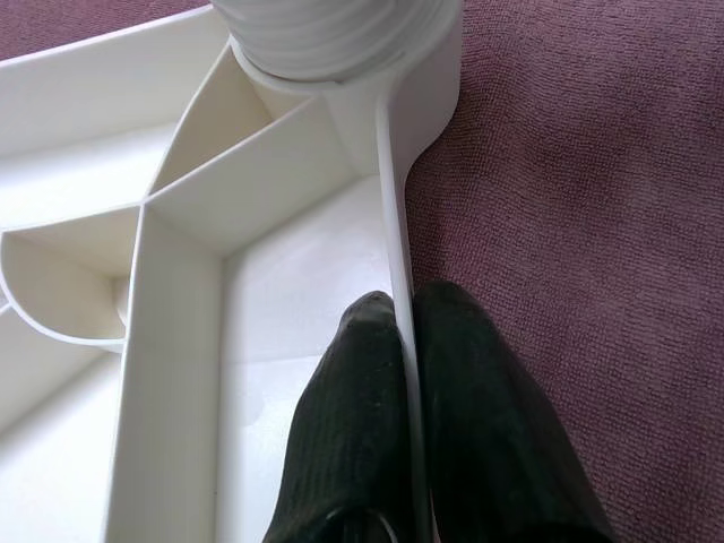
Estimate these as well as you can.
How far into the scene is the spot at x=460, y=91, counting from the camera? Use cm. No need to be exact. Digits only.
14
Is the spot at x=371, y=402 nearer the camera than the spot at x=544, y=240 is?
yes
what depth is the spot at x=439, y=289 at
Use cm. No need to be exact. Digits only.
9
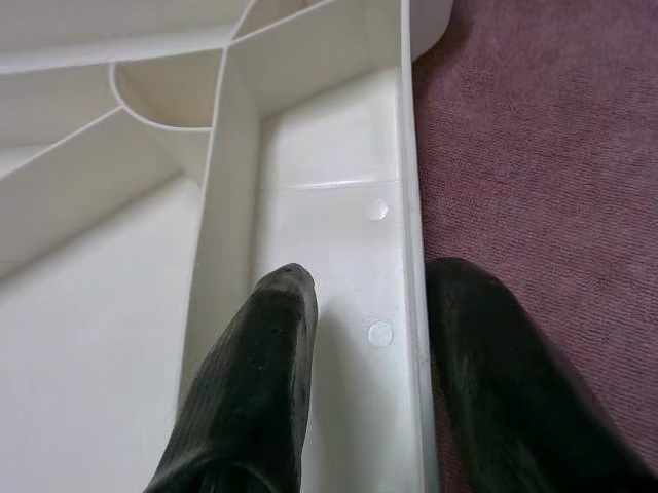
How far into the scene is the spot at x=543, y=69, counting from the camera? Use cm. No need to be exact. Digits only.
14
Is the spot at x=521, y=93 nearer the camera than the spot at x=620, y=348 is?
no
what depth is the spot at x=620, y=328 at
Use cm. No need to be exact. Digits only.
11
